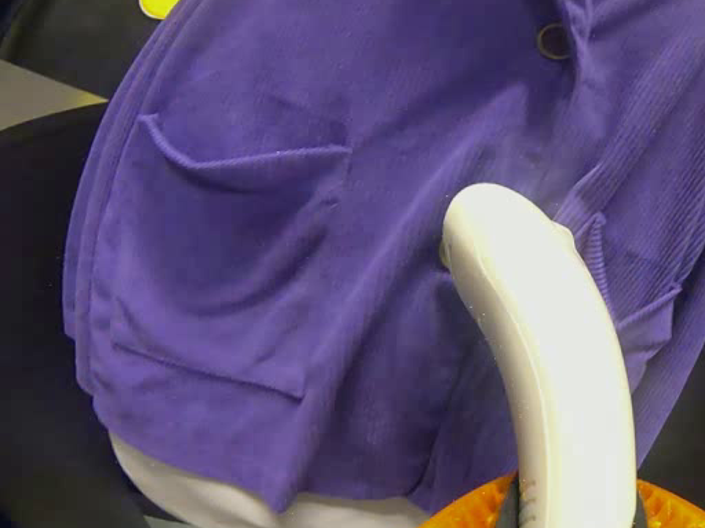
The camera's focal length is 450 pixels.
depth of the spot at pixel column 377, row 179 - 217 mm
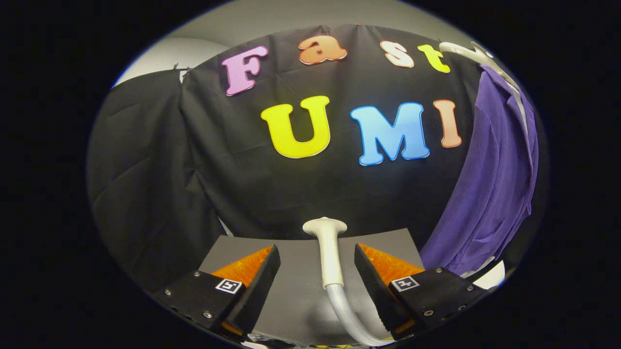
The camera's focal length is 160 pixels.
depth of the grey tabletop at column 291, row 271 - 277 mm
